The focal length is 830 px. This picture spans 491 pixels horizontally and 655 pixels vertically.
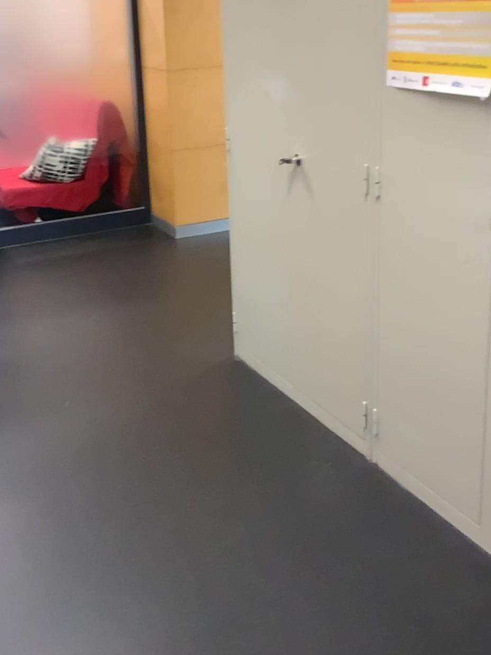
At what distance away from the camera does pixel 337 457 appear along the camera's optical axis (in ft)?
9.50

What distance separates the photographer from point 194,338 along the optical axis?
12.7 feet

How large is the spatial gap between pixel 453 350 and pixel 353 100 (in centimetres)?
80

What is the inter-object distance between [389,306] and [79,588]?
121 centimetres

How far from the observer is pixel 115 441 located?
9.91ft

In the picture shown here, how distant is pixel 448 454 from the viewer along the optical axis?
248cm

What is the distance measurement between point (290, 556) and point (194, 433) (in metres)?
0.77

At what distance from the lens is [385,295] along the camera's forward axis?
2587mm

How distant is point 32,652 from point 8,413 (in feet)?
4.22

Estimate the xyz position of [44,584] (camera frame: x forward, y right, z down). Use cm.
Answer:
(231, -55, 70)

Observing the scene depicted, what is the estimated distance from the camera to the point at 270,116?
9.73 ft

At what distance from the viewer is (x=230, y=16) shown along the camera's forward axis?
118 inches

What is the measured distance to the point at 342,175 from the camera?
8.73 ft

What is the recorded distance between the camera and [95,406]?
327 centimetres

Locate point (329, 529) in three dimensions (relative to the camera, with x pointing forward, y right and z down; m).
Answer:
(2.52, 0.24, 0.58)

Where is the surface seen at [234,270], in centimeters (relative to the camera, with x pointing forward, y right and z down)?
(343, -4, -23)
